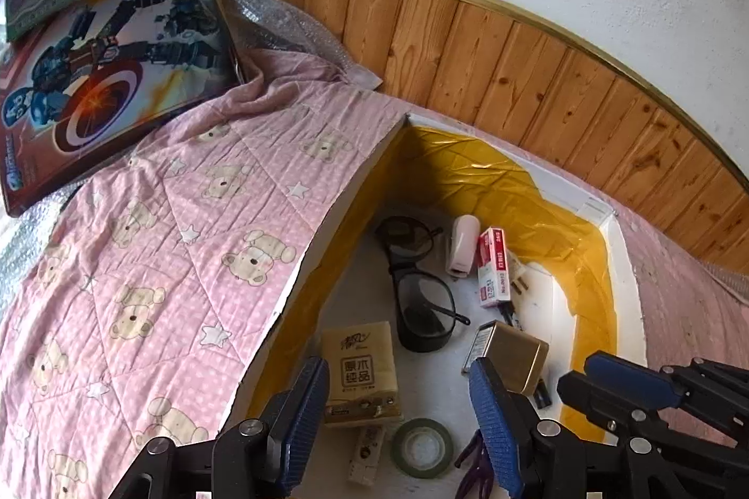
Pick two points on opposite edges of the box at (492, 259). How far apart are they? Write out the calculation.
True size ~ 7.2 cm
Endpoints: (490, 227), (495, 304)
Apparent size = sqrt((495 - 490)**2 + (304 - 227)**2) = 77 px
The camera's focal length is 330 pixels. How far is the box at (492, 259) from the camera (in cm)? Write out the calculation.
Depth = focal length * true size / apparent size = 330 * 7.2 / 77 = 30.9 cm
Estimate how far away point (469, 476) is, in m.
0.213
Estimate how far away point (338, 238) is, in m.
0.228
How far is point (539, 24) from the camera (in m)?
0.349
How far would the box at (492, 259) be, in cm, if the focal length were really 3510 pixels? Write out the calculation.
Depth = focal length * true size / apparent size = 3510 * 7.2 / 77 = 328.2 cm
